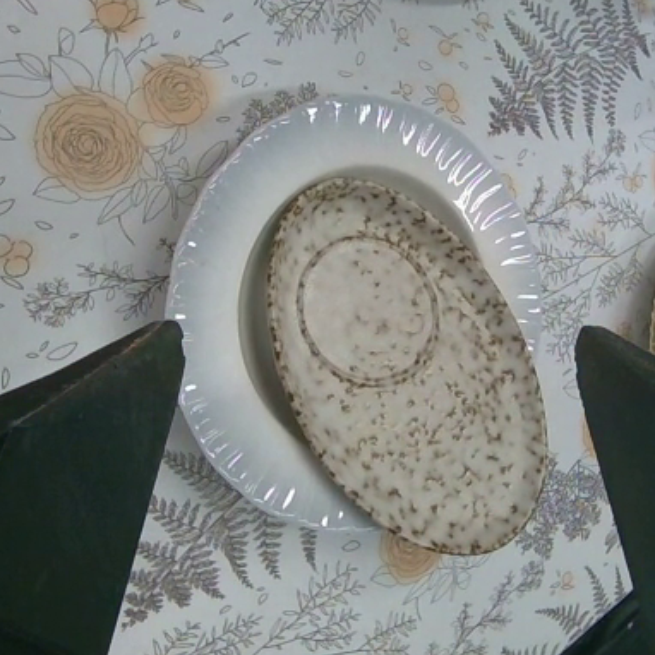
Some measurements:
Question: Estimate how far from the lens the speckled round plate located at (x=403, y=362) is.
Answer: about 11.7 inches

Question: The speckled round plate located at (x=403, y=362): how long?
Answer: about 6.8 inches

